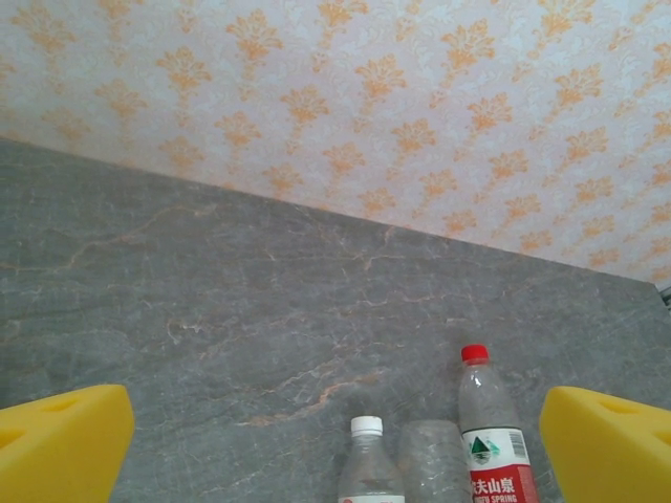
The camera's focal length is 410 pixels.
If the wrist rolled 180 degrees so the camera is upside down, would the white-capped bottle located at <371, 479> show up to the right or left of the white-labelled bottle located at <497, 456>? Right
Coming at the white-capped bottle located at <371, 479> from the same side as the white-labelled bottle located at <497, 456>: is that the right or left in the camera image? Right
